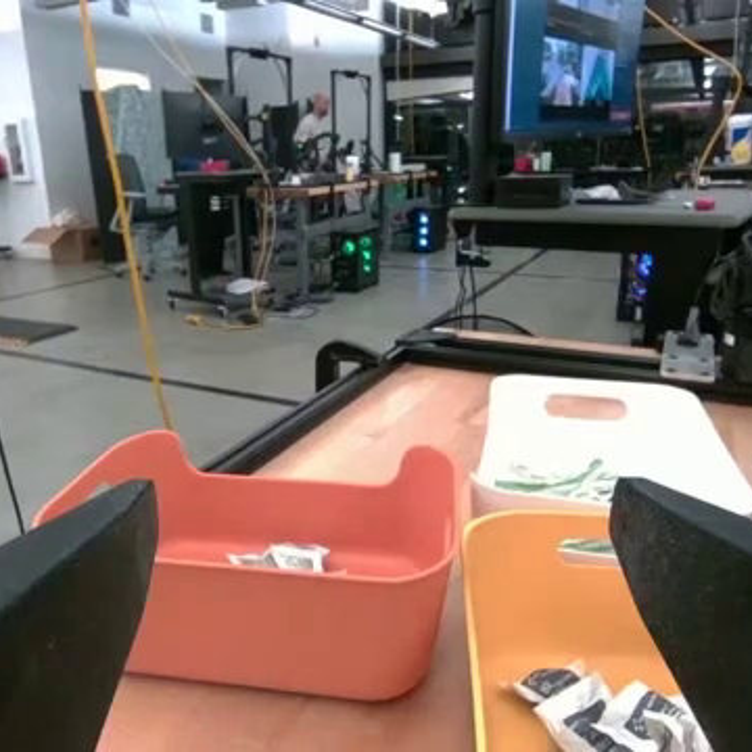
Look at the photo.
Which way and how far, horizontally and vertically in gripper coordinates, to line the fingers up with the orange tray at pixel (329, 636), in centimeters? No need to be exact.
1 left and 15 down
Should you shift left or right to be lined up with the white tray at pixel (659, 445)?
right
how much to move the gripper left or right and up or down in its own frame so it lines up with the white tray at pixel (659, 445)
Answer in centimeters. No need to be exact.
21 right and 13 down
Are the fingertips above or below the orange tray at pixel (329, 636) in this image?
above
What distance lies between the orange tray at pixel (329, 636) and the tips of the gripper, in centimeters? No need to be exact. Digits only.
21
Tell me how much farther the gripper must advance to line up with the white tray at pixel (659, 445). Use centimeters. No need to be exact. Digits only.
30
